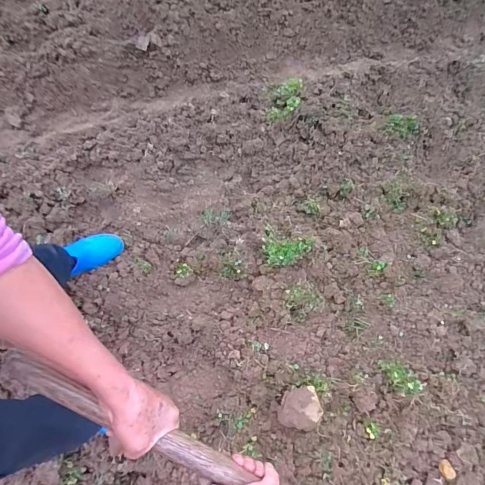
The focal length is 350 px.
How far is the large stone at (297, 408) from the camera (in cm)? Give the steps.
Edges: (277, 410), (323, 410)
Physical span ≈ 11.5 cm
Span in pixels = 323 - 277 = 46 px
Depth = focal length * physical span / span in pixels = 350 * 11.5 / 46 = 87.5 cm
